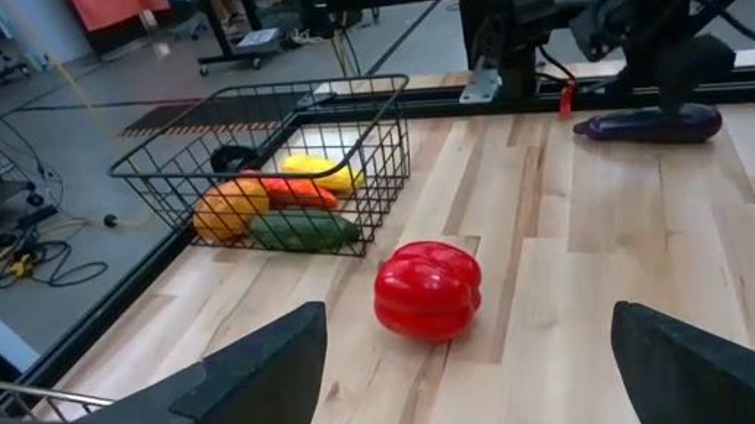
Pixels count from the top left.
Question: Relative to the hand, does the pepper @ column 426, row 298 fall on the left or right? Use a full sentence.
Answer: From the hand's current position, the pepper @ column 426, row 298 is to the left.

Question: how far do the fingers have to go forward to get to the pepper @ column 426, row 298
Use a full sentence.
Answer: Projected onto the approach axis, the distance from the fingertips to the pepper @ column 426, row 298 comes to 9 in.

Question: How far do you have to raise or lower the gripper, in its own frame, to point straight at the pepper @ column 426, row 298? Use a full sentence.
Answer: The TCP, moving up or down in the tool frame to center on the pepper @ column 426, row 298, needs to go 4 in down.

